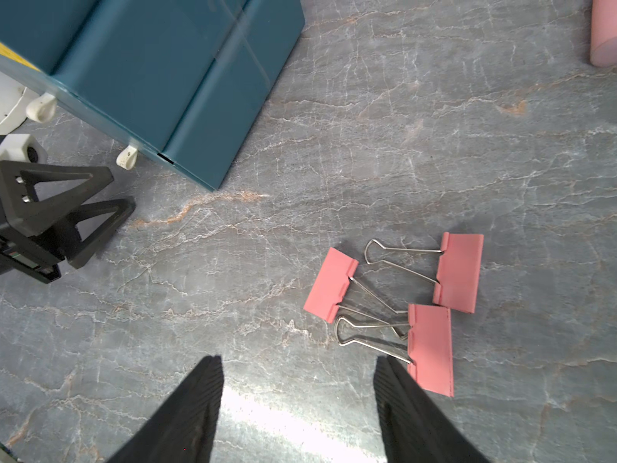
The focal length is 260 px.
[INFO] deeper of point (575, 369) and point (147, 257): point (147, 257)
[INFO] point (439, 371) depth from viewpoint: 7 inches
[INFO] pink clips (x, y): (429, 340)
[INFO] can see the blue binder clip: 0
